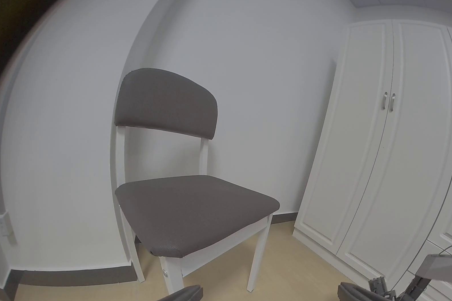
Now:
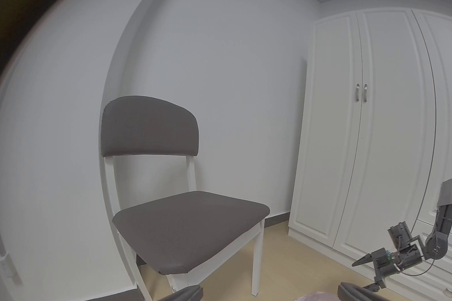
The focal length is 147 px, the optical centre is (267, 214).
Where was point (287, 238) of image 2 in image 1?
[291, 238]
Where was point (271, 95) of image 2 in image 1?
[296, 91]
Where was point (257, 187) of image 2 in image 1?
[269, 182]
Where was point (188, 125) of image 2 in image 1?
[207, 106]
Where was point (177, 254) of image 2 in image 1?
[174, 236]
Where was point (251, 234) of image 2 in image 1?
[257, 228]
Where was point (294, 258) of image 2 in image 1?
[295, 259]
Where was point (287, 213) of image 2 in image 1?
[294, 213]
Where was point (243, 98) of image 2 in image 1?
[268, 89]
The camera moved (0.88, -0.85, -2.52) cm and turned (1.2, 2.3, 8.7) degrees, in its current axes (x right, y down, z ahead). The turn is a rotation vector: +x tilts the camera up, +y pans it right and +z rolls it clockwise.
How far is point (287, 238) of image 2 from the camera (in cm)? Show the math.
In image 1: (291, 238)
Lens distortion: small
Corrected for the turn = (291, 238) rotated by (-1.2, -2.3, -8.7) degrees = (289, 238)
Shift in x = 289 - 287 = 2 px, too small to triangulate
Depth ≈ 118.5 cm
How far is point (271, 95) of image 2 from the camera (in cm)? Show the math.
In image 1: (296, 91)
Lens distortion: too large to triangulate
Depth ≈ 88.7 cm
